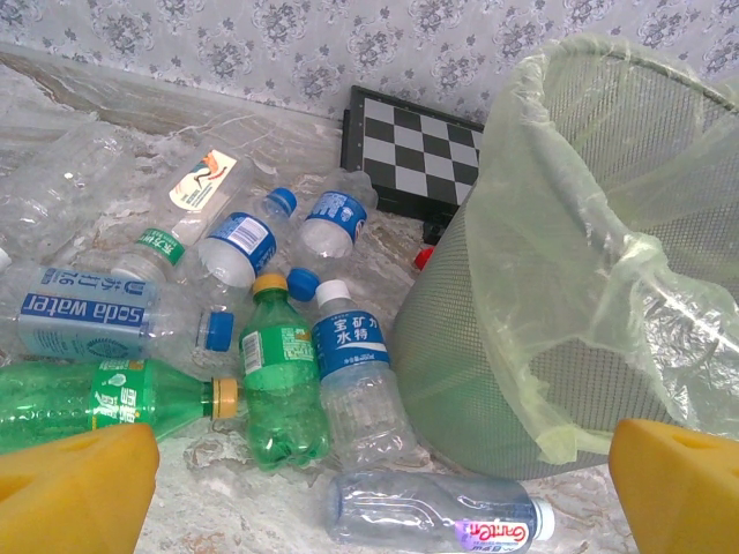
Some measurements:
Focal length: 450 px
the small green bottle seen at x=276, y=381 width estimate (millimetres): 56
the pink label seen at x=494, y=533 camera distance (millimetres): 333
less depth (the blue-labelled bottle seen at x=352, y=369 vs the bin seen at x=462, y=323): bin
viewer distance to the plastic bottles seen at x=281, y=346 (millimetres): 348
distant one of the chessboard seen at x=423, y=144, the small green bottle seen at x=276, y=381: chessboard
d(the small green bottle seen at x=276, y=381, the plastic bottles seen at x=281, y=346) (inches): 1.0
